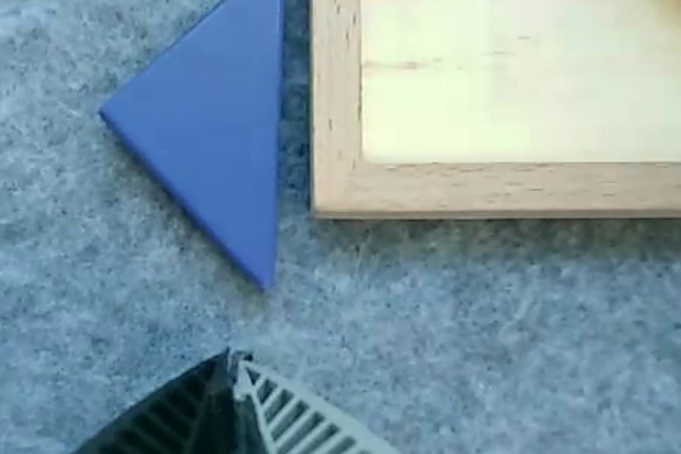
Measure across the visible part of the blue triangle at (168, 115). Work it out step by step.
Physical span ~ 3.3 cm
Edge pixels: (102, 114), (279, 119)
Span in the image = sqrt((279 - 102)**2 + (119 - 114)**2) = 177 px
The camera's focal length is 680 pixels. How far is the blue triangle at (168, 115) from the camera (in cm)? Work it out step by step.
Distance = focal length * physical span / span in the image = 680 * 3.3 / 177 = 12.7 cm
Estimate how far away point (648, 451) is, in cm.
13.2
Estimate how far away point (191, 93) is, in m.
0.127
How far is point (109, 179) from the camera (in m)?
0.136
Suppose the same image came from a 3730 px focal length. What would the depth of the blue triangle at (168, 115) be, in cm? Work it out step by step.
Distance = focal length * physical span / span in the image = 3730 * 3.3 / 177 = 69.5 cm
